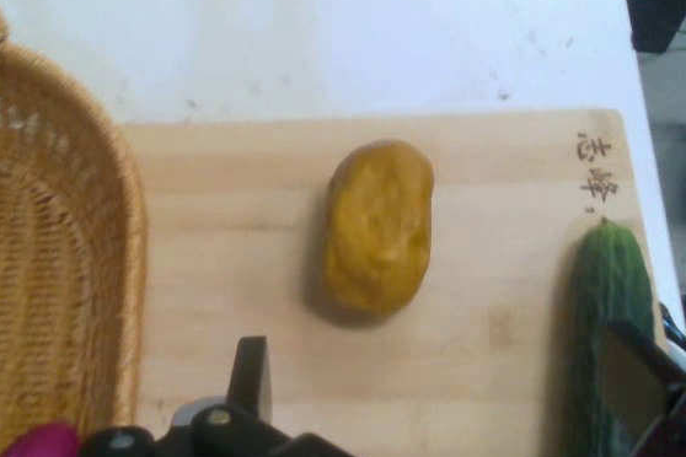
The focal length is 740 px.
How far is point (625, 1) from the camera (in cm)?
49.1
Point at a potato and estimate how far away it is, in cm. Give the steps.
Pixel: (379, 229)
Opposite edges: (373, 317), (381, 141)
Size in pixels = sqrt((381 - 373)^2 + (317 - 141)^2) = 176 px
Real size: about 9.6 cm
Depth = focal length * real size / size in pixels = 740 * 9.6 / 176 = 40.4 cm
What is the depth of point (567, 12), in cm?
48.8
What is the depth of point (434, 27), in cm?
48.6
